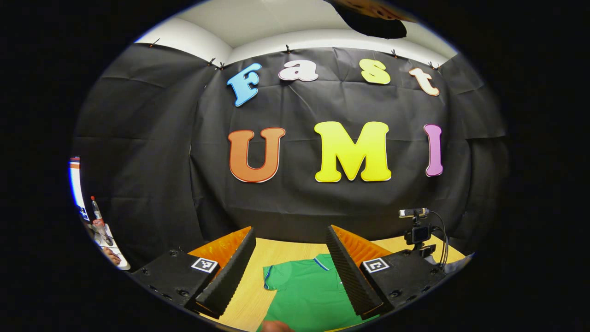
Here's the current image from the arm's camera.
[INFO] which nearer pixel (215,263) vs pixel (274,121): Pixel (215,263)
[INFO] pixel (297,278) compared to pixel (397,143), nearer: Pixel (297,278)
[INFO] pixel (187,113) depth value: 72cm
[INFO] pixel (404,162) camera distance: 55cm
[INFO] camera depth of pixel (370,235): 57cm
